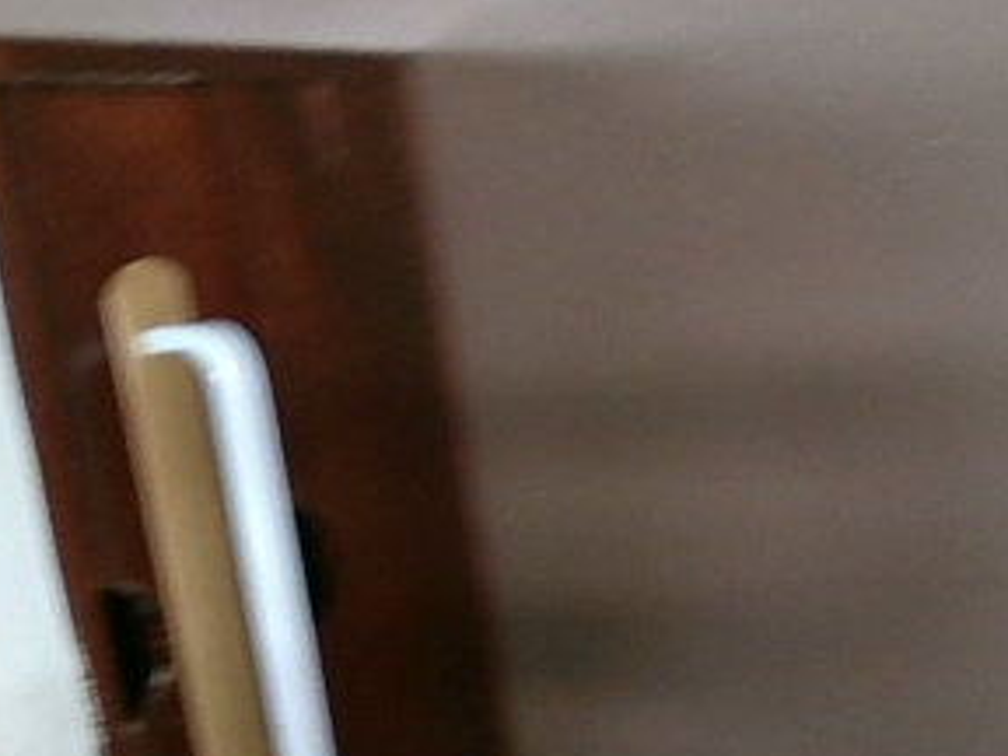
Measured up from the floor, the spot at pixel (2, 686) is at 224 mm.
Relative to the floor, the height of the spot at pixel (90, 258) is 168 mm.
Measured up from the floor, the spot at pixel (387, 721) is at 75 mm.
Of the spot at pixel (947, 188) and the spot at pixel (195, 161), the spot at pixel (195, 161) is higher.
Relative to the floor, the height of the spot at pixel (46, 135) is 174 mm.
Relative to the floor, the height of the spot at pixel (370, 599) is 74 mm.
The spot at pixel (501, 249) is 0 mm above the floor.
